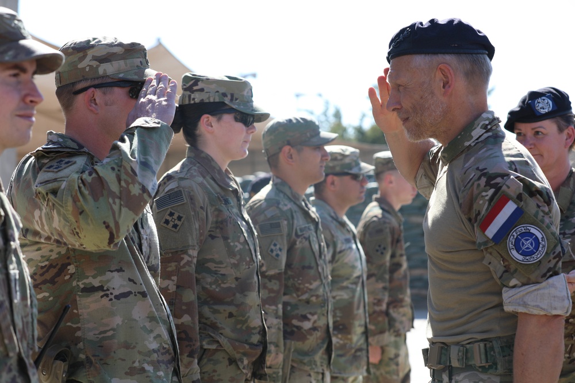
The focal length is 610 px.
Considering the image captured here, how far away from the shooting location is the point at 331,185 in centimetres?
641

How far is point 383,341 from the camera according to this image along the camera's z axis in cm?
648

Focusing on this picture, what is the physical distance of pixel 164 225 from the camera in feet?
11.0

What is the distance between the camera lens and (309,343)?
15.2 ft

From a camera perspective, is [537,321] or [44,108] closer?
[537,321]

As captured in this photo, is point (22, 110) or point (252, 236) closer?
point (22, 110)

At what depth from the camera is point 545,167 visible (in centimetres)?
368

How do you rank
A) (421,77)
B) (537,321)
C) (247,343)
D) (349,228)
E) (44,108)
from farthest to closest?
(44,108)
(349,228)
(247,343)
(421,77)
(537,321)

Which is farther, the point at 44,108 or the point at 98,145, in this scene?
the point at 44,108

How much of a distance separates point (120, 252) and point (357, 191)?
430 cm

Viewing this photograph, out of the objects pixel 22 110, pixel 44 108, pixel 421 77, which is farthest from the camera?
pixel 44 108

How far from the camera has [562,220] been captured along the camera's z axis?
3.49m

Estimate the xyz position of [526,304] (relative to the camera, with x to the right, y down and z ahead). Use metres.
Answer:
(0.87, 0.41, 2.20)

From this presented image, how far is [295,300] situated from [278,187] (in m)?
0.97

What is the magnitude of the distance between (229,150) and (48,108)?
604cm

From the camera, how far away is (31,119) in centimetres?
185

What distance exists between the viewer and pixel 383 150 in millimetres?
15859

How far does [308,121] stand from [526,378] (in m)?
3.65

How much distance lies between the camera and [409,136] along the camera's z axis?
2799mm

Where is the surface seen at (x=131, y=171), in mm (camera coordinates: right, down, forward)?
(-568, -73, 2215)

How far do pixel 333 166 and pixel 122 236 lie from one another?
4.40 meters

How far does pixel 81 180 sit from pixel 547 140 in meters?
2.78

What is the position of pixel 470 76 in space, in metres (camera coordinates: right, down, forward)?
(0.78, -0.49, 2.60)
